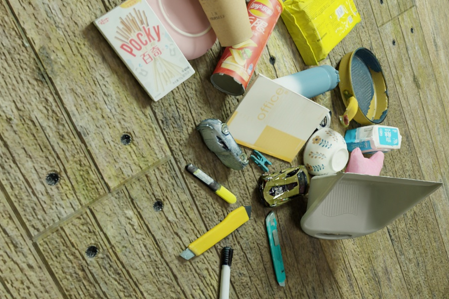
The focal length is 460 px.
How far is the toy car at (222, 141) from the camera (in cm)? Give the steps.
Endpoints: (206, 119), (238, 170)
Actual size ≈ 11.1 cm
Apparent size = √((238 − 206)² + (170 − 119)²) = 60 px
Depth = focal length × actual size ÷ apparent size = 460 × 11.1 ÷ 60 = 85.1 cm
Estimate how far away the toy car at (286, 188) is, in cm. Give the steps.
Endpoints: (258, 192), (309, 179)
Actual size ≈ 11.0 cm
Apparent size = √((309 − 258)² + (192 − 179)²) = 53 px
Depth = focal length × actual size ÷ apparent size = 460 × 11.0 ÷ 53 = 95.5 cm
